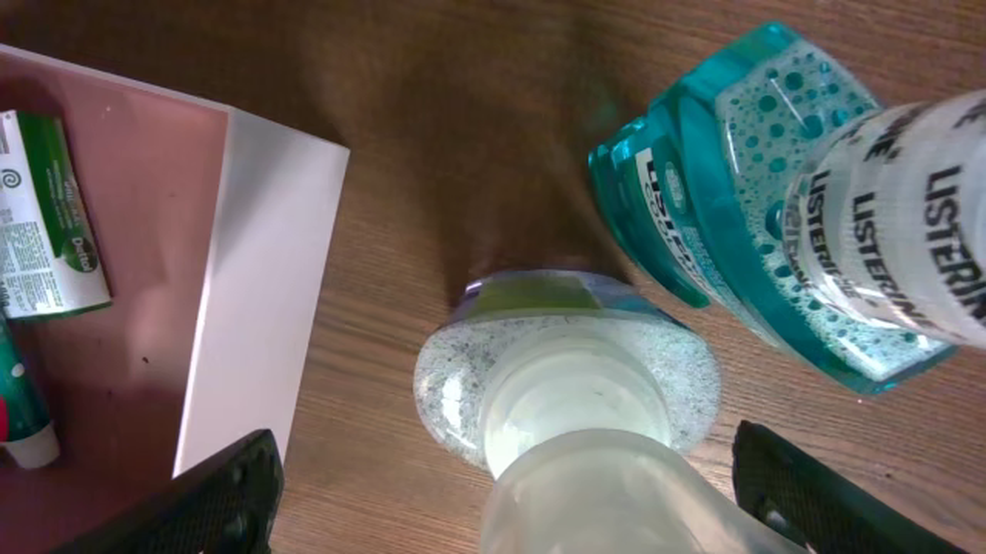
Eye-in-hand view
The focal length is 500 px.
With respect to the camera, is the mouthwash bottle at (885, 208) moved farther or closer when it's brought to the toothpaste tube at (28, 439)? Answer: farther
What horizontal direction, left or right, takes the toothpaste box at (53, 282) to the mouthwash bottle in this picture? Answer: right
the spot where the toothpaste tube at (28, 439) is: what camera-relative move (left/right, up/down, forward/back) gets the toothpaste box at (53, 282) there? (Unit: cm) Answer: 2.9 left, then 7.4 down, then 2.1 forward
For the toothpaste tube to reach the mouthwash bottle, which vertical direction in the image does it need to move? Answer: up
